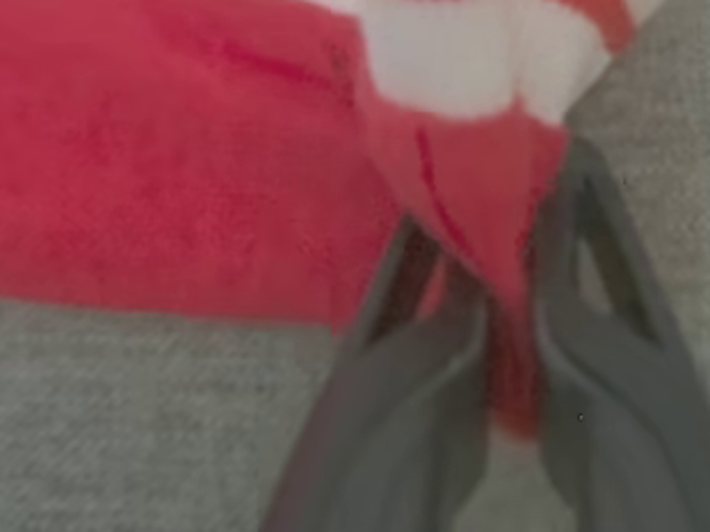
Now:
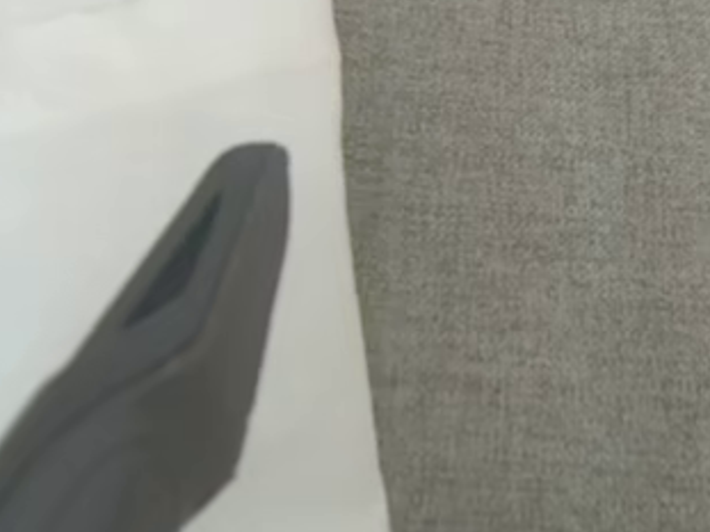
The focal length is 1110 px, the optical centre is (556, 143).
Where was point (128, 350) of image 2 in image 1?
on the gripper
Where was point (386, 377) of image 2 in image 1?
out of view
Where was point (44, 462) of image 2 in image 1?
on the gripper
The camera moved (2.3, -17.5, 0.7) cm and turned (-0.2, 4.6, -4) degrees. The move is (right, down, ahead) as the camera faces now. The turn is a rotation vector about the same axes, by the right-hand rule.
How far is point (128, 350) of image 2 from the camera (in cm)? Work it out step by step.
Same point in image 1: it moves with the camera, so can't triangulate
Depth by eye ≈ 8.1 cm
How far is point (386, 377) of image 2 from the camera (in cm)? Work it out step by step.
Same point in image 1: out of view, so can't triangulate
Depth by eye ≈ 14.8 cm
